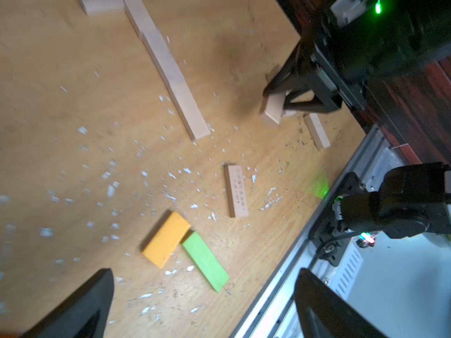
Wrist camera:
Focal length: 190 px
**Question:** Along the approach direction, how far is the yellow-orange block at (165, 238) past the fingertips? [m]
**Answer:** 0.111 m

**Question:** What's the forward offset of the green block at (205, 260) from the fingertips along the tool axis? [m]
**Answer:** 0.110 m

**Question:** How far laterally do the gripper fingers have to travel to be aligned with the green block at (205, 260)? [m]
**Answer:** right 0.008 m

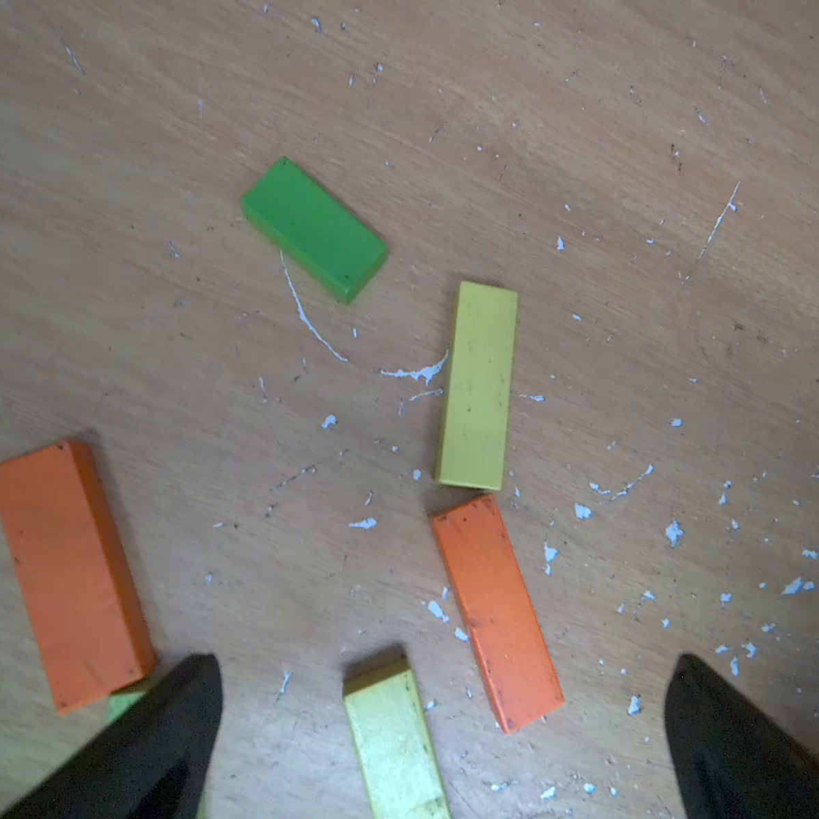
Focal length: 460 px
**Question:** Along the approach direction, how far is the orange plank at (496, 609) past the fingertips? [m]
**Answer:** 0.078 m

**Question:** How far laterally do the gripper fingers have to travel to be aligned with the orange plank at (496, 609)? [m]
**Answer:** right 0.027 m

